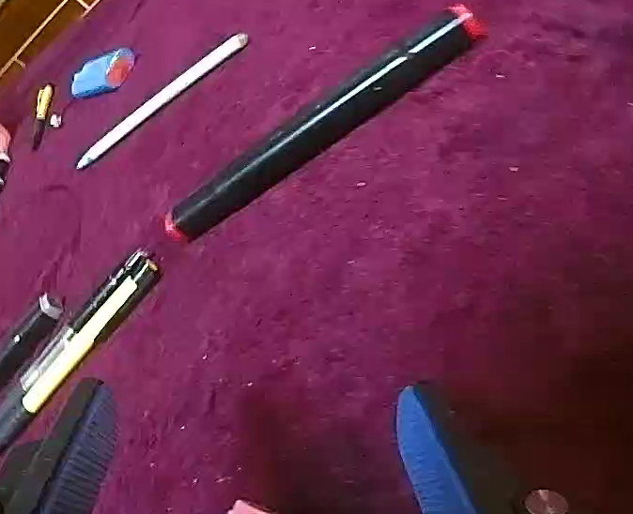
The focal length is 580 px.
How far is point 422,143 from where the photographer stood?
0.621 feet

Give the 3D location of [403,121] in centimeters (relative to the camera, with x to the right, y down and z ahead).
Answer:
(3.2, -4.8, 20.1)

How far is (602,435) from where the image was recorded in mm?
111

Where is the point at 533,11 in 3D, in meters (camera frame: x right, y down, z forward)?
(0.081, -0.087, 0.186)

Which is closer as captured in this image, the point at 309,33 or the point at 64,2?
the point at 309,33

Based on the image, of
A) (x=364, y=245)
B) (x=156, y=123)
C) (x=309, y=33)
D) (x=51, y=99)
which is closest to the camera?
(x=364, y=245)

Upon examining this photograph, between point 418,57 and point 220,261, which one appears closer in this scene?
point 418,57

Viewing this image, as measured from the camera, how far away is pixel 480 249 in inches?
6.12

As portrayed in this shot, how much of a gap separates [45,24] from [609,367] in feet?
4.211

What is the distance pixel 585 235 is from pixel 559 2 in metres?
0.096

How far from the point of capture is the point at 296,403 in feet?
0.546

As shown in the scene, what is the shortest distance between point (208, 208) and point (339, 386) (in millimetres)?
102

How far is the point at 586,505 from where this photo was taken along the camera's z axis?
4.14 inches

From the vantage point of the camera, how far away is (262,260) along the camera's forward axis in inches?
8.20

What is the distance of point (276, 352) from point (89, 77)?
0.350m

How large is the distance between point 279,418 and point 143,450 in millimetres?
62

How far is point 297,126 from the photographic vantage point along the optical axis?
0.216m

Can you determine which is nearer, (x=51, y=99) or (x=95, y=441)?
(x=95, y=441)

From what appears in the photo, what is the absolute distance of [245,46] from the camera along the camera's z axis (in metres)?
0.311

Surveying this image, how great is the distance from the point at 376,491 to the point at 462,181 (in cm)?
9.3

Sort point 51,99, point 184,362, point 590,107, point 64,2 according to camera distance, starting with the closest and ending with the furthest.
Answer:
point 590,107, point 184,362, point 51,99, point 64,2

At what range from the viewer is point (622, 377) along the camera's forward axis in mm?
115

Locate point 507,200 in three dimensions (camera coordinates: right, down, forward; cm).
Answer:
(5.5, -1.6, 15.8)
